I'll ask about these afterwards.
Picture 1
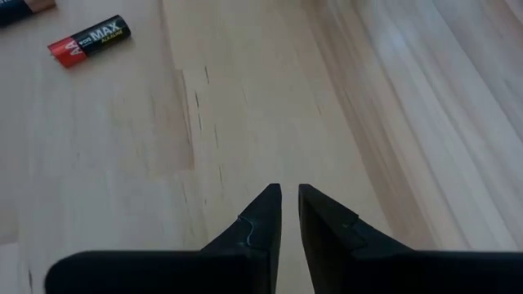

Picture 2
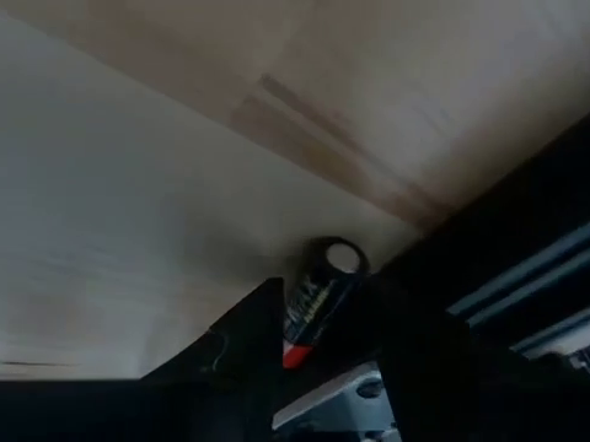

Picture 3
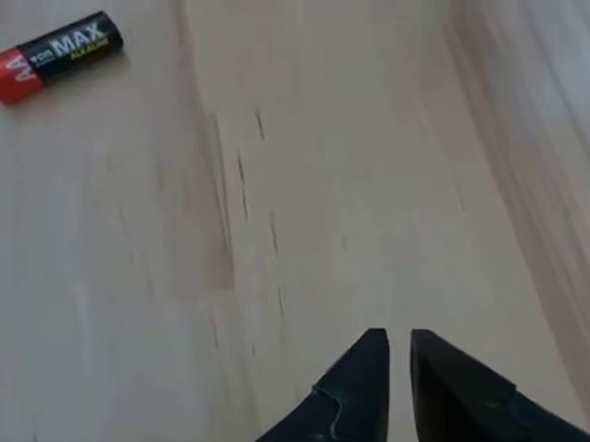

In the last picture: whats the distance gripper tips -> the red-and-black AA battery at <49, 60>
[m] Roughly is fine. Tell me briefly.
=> Approximately 0.16 meters.
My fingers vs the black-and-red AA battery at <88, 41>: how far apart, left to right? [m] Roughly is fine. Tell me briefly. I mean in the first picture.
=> 0.12 meters left.
